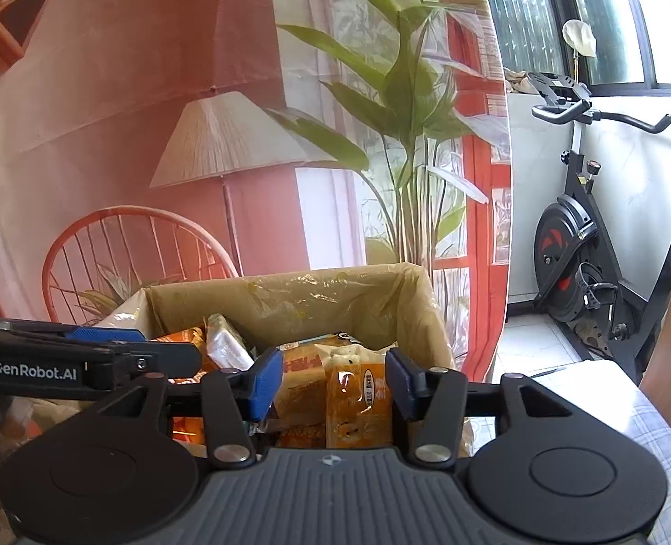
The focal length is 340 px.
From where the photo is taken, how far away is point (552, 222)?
1.177 metres

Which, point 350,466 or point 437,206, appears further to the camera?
point 437,206

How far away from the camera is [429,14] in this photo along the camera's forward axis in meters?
0.424

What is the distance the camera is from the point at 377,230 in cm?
54.4

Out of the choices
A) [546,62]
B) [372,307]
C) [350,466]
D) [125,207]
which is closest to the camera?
[350,466]

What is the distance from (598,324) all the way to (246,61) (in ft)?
3.698

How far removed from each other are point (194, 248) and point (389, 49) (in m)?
0.435

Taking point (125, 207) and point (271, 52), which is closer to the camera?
point (271, 52)

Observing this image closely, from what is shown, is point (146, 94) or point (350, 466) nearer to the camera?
point (350, 466)

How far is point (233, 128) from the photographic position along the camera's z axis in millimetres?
446

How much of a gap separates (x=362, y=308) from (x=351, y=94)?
0.336m

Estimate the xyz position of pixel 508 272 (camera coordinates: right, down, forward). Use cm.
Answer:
(34.4, 0.1, 61.8)

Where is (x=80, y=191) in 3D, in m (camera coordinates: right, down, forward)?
(-0.405, -0.129, 0.422)

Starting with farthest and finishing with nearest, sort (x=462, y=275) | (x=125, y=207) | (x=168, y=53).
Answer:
(x=462, y=275)
(x=125, y=207)
(x=168, y=53)

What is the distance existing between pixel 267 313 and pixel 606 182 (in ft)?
4.562

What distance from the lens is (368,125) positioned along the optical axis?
48.2 cm

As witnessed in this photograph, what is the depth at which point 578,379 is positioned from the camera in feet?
1.265

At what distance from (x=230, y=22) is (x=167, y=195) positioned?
28.1cm

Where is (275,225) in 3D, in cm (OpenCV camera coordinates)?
(-9.1, -7.1, 51.1)

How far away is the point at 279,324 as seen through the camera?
1.032 ft

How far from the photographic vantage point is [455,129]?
502mm

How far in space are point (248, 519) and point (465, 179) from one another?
1.904 feet

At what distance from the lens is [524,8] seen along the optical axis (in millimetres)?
1177
